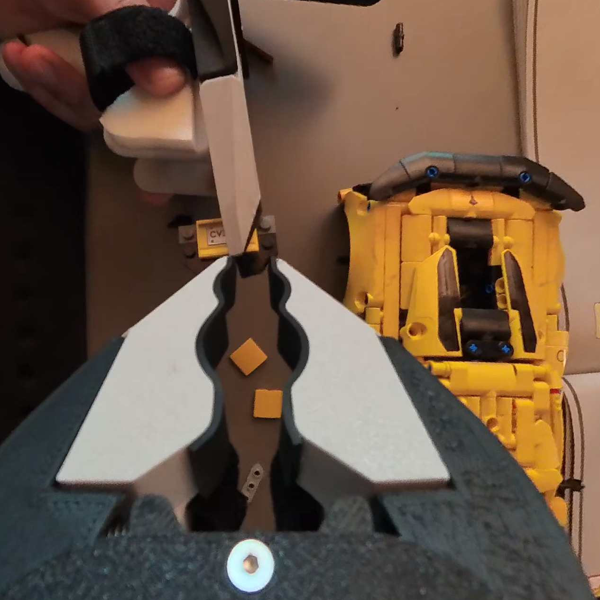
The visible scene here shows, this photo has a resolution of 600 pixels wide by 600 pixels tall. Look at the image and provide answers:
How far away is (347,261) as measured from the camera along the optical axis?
0.753 feet

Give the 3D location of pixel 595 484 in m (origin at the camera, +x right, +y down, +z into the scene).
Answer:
(0.180, 0.114, 0.260)

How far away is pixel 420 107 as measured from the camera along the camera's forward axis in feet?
0.85

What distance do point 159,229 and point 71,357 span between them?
0.09 meters

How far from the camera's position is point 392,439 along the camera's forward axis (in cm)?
7.2

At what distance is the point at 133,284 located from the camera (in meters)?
0.22

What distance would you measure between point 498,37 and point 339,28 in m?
0.11

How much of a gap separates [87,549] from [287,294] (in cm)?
7.8

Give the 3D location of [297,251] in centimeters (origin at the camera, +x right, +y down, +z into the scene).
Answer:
(-0.4, -3.1, 24.1)

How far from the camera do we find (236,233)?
0.469 feet

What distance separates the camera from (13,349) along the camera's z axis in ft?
0.62

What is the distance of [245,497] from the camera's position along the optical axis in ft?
0.75

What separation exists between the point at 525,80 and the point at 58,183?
0.30 m

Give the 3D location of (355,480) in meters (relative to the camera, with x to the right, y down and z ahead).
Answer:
(0.009, 0.030, 0.065)

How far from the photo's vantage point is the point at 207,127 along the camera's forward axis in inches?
5.39

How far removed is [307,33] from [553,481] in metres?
0.28

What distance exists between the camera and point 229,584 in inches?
1.86
